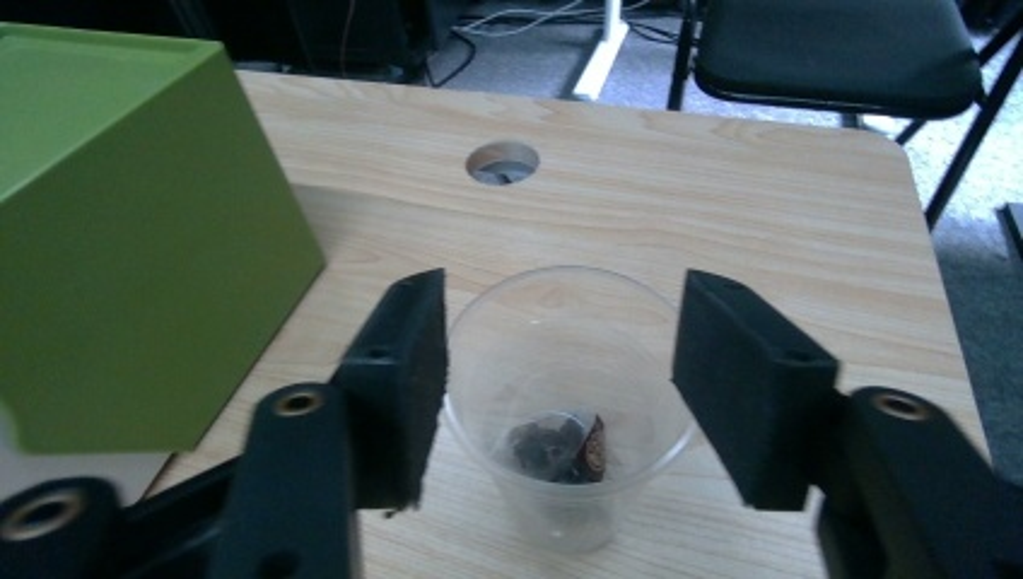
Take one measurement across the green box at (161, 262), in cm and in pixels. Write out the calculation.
True size ≈ 17.0 cm
Edge pixels: (161, 39), (161, 449)
Size in pixels = 449 - 39 = 410 px
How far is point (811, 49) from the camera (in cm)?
75.0
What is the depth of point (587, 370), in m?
0.18
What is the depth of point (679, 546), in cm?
19.2
